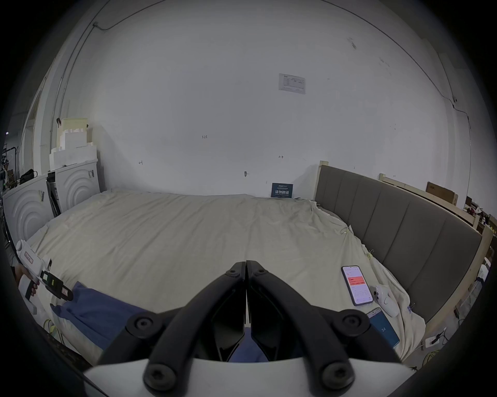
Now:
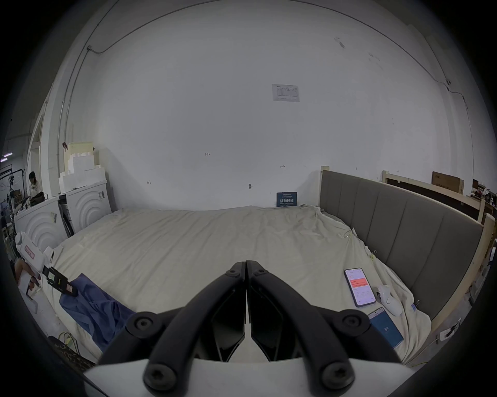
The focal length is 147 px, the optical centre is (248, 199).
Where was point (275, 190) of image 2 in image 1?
[271, 180]
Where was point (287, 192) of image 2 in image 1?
[283, 183]
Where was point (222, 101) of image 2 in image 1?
[225, 84]
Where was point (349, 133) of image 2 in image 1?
[350, 132]
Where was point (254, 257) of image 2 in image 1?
[248, 247]
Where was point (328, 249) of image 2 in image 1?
[325, 244]
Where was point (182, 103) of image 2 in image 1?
[184, 83]
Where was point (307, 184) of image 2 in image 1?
[303, 178]
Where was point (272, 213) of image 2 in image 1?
[266, 203]
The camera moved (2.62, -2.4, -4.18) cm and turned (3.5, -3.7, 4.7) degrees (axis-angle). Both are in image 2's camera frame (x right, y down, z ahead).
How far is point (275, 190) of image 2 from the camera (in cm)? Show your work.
Match in image 1: (271, 180)
Lens distortion: small
With the camera's turn undone = (271, 180) rotated by (-3.5, 3.7, -4.7) degrees = (279, 187)
Disparity in x = 279 − 275 = 4 px, too small to triangulate
Depth by eye ≈ 120.1 cm
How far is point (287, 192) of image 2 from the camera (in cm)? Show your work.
Match in image 1: (283, 183)
Lens distortion: small
With the camera's turn undone = (283, 183) rotated by (-3.5, 3.7, -4.7) degrees = (292, 189)
Disparity in x = 292 − 287 = 5 px, too small to triangulate
Depth by eye ≈ 120.2 cm
